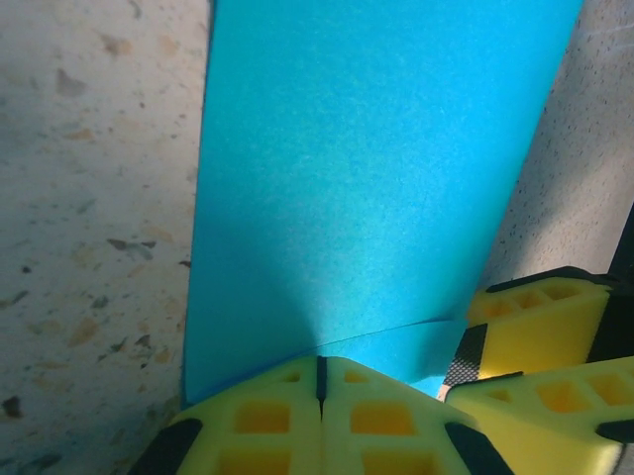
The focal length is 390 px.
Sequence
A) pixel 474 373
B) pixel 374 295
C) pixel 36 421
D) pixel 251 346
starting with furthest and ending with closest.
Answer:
pixel 474 373
pixel 374 295
pixel 251 346
pixel 36 421

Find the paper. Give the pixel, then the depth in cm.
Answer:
(367, 168), 8.3 cm

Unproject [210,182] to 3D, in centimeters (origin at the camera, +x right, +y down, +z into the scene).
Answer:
(-1.7, -0.9, 6.1)

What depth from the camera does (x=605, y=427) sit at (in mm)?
87

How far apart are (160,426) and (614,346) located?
146mm

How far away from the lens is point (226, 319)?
0.071m

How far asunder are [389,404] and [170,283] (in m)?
0.044

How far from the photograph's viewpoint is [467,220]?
11.5 cm

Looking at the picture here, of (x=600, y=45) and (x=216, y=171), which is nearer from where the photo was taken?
(x=216, y=171)

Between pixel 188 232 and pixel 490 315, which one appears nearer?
pixel 188 232

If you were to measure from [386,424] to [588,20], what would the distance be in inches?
7.16

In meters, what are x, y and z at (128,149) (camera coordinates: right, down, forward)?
(-0.025, -0.012, 0.052)

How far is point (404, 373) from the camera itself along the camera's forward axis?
0.394ft

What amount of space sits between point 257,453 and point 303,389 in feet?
0.057

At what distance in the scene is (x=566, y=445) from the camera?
8.8 centimetres

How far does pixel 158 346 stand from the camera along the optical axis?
64mm

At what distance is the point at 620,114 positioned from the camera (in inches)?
9.95

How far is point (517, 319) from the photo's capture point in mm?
130
